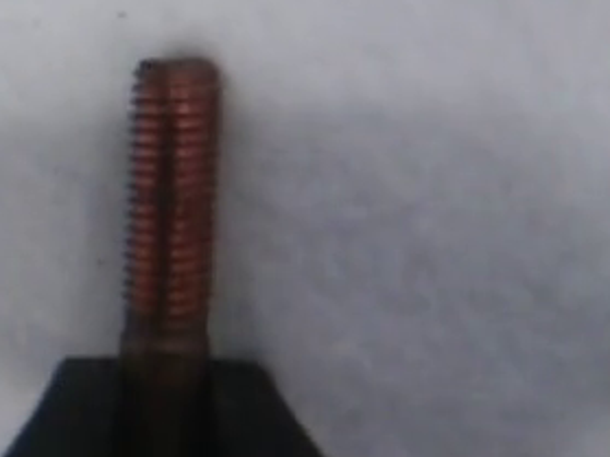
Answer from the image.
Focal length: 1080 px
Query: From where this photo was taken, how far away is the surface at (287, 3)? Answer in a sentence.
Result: The camera is separated from the surface at (287, 3) by 10.2 cm.
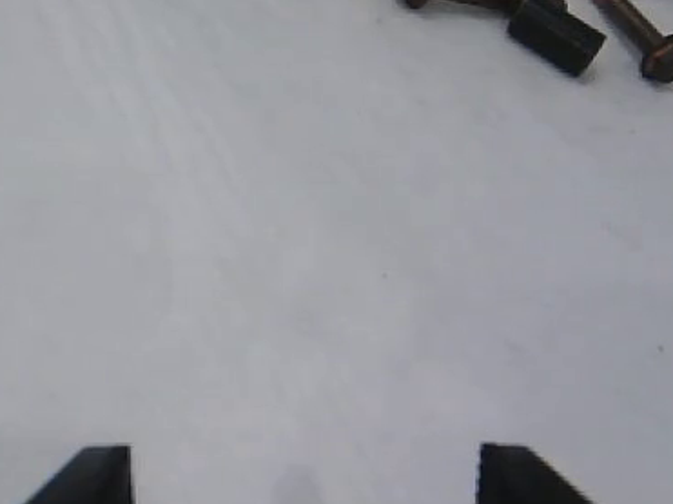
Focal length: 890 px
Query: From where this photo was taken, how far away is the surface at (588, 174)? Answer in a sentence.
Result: The camera is separated from the surface at (588, 174) by 30.9 cm.
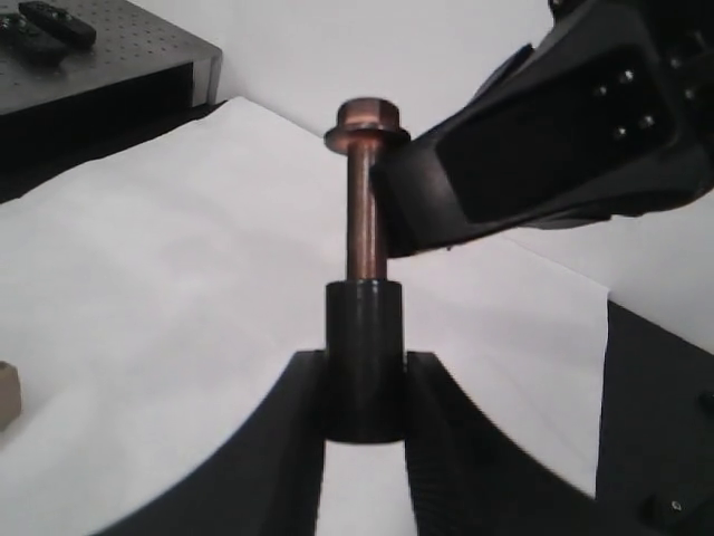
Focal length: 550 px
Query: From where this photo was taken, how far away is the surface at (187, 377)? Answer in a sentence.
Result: The camera is separated from the surface at (187, 377) by 43.2 cm.
